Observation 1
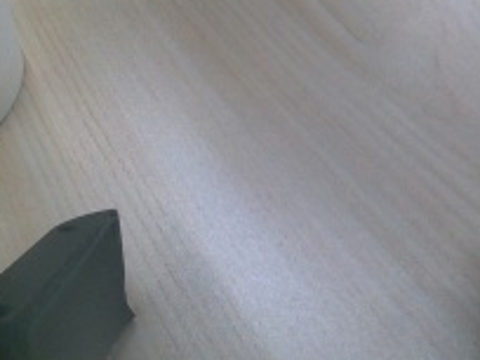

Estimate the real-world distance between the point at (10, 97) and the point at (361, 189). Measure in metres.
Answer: roughly 0.090 metres
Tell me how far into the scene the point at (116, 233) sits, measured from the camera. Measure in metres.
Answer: roughly 0.088 metres
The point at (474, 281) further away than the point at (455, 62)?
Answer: no
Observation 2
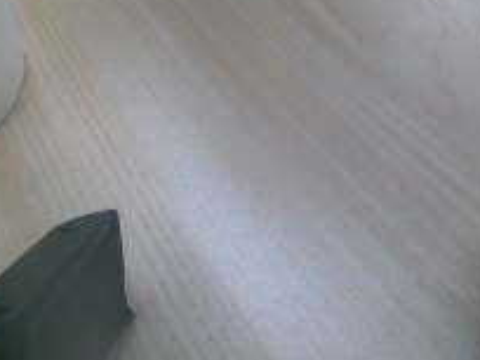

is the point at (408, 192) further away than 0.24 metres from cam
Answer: no
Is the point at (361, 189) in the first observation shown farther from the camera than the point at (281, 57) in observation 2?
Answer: no
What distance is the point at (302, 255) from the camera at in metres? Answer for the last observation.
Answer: roughly 0.108 metres
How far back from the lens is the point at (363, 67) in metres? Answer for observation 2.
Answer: roughly 0.136 metres
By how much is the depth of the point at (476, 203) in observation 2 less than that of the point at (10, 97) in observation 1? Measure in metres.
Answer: 0.022 metres
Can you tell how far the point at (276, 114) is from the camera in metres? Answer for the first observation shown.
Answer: roughly 0.129 metres
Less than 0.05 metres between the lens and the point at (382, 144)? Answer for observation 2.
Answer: no
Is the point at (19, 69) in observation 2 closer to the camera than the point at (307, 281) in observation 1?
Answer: no
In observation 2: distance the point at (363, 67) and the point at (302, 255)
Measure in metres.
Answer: roughly 0.057 metres
